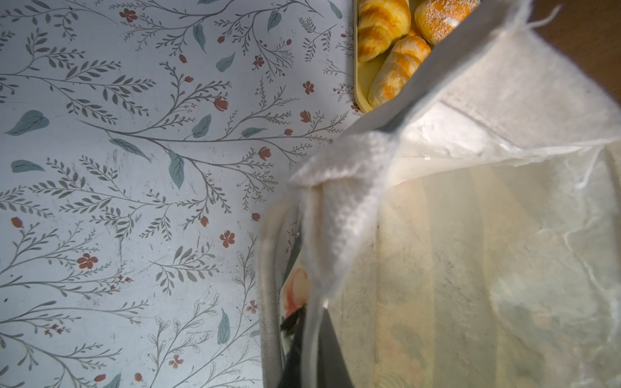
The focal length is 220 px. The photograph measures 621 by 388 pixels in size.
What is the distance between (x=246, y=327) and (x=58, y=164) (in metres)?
0.24

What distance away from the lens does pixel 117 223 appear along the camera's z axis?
8.99 inches

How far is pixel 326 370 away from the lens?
0.07 meters

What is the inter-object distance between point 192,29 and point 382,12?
0.25 meters

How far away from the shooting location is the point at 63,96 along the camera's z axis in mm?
225

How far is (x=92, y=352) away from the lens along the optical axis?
8.37 inches

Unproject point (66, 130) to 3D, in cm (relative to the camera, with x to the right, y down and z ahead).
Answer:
(-24.3, -5.9, 22.3)

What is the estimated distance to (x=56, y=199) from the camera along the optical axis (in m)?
0.22

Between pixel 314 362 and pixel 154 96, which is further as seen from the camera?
pixel 154 96

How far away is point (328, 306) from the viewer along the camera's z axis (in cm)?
20.7

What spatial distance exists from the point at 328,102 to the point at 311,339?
0.29 metres

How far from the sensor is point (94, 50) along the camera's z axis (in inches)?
9.32

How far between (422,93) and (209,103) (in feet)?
0.86

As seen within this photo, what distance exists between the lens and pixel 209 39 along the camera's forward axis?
273 millimetres

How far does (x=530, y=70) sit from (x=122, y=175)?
312 mm

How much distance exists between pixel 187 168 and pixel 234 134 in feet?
0.21

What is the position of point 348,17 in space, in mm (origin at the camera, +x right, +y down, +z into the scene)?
(59, -251, 338)

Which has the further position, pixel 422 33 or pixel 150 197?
pixel 422 33

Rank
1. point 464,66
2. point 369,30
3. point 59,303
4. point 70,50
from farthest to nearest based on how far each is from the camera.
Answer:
point 369,30 > point 70,50 > point 59,303 > point 464,66

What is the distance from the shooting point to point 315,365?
6.6cm

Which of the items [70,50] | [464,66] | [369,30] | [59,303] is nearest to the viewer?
[464,66]

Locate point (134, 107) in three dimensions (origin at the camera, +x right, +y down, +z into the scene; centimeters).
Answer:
(-19.0, -8.7, 24.3)

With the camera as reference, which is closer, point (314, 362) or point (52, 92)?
point (314, 362)
